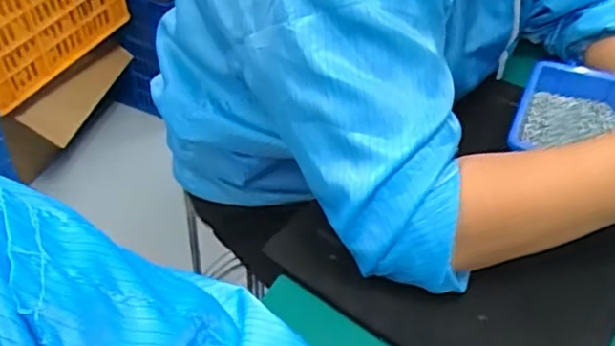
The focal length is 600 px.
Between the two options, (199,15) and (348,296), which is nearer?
(348,296)

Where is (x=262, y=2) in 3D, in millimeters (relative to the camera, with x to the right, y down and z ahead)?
(-35, -132, 458)

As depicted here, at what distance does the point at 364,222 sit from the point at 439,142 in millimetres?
78

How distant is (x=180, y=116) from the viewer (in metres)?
0.677

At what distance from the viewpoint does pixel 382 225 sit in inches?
16.74

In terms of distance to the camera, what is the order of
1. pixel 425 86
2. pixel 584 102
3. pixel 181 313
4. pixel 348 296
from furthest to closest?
pixel 584 102
pixel 348 296
pixel 425 86
pixel 181 313

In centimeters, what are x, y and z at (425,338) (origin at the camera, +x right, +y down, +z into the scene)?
(8.4, 11.7, 43.7)

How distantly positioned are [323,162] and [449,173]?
90 millimetres

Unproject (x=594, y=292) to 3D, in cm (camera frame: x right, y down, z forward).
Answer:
(21.5, 8.9, 45.9)

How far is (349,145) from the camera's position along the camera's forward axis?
425 mm

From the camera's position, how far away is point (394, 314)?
1.481 feet

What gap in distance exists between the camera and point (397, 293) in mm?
462

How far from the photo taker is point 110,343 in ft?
0.767

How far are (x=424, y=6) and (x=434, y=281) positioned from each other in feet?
0.655

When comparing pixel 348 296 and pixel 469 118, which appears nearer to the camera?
pixel 348 296

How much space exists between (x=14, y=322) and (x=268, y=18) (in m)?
0.312

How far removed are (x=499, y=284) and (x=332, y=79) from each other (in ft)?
0.656

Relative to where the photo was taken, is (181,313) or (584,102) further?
(584,102)

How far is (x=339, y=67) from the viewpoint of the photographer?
1.380 ft

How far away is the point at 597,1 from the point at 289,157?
379 mm

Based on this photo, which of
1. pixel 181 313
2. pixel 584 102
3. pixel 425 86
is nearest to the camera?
pixel 181 313

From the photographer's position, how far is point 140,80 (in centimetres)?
170.1

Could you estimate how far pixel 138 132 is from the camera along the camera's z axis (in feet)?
5.795
